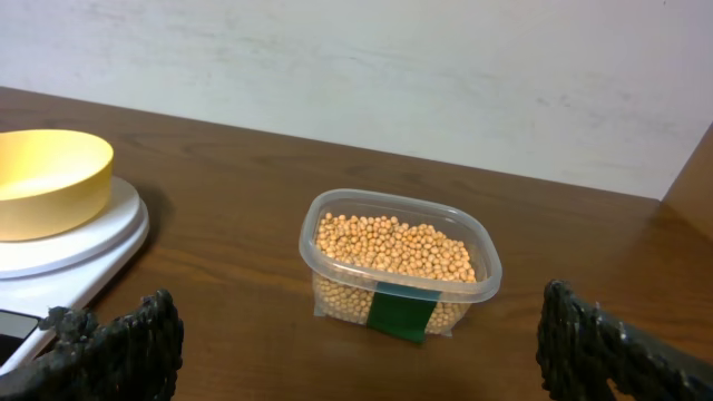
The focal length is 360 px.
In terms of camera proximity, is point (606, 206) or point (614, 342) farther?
point (606, 206)

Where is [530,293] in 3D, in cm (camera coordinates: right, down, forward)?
(17.8, 9.5, 35.9)

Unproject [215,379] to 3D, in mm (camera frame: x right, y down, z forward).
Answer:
(-94, 124, 245)

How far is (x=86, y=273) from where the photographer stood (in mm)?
275

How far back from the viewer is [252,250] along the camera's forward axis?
36.1 centimetres

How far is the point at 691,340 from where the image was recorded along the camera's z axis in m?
0.340

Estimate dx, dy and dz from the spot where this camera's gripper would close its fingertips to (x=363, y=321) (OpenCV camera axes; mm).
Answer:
(9, 65, 198)

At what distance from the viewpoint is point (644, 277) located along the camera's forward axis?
41.3 centimetres

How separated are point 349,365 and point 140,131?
19.16 inches

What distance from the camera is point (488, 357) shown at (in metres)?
0.289

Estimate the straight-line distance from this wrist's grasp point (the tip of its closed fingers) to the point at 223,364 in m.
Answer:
0.202

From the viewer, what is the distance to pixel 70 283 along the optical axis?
267mm

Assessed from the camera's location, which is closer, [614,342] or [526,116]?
[614,342]

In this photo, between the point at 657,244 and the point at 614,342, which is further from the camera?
the point at 657,244

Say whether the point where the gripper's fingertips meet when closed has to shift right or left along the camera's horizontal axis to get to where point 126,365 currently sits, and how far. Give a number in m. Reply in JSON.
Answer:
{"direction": "left", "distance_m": 0.048}

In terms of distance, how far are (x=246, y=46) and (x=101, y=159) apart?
0.306 meters

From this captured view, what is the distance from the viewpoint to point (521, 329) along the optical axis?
12.52 inches

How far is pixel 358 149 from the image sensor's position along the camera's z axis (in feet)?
1.991

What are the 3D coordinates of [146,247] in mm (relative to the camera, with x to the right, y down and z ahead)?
(-197, 47, 342)

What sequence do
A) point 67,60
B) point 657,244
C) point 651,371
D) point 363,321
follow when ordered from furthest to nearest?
point 67,60 > point 657,244 > point 363,321 > point 651,371

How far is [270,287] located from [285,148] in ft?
0.977

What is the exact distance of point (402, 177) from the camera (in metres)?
0.544

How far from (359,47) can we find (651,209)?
21.14 inches

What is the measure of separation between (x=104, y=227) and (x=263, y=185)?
0.196 meters

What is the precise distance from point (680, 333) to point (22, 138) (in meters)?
0.634

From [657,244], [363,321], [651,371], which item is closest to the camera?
[651,371]

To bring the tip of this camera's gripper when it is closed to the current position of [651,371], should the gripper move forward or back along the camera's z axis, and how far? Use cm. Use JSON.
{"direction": "back", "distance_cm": 3.6}
